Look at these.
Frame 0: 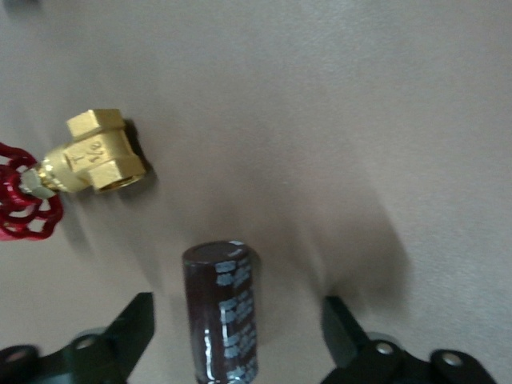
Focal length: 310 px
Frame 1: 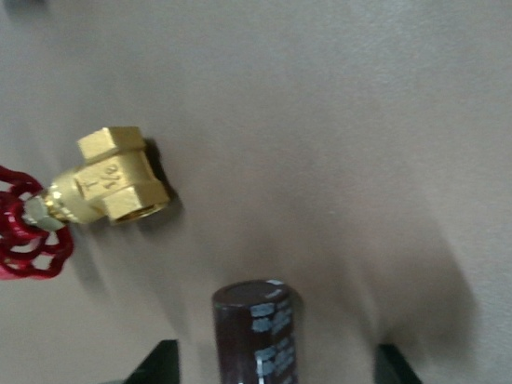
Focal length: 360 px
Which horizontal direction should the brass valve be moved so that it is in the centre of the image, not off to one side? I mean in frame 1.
right

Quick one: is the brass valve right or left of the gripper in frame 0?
left

